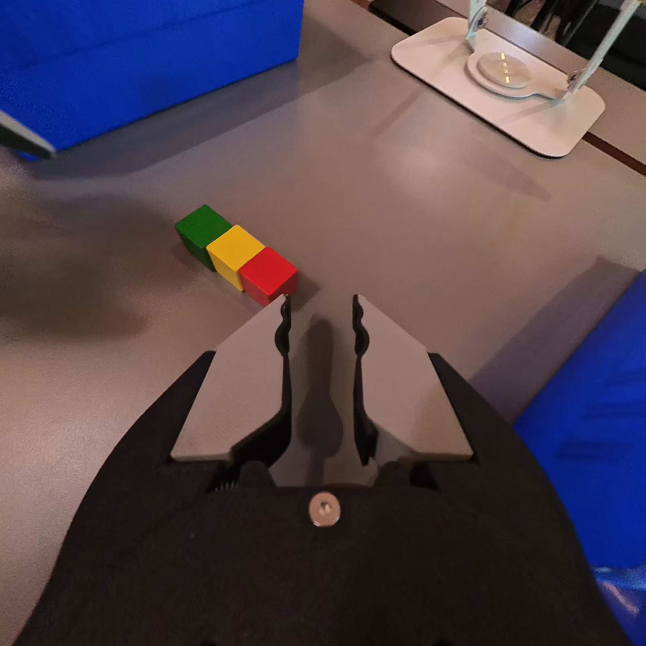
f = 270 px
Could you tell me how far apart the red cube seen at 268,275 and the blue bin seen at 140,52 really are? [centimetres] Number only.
19.2
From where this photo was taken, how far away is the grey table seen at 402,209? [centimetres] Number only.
22.6
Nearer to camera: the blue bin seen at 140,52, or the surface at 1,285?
surface at 1,285
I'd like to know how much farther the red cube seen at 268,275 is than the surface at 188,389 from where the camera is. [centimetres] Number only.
8.0
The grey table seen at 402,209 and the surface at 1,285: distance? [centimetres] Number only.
27.7
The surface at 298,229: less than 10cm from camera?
no
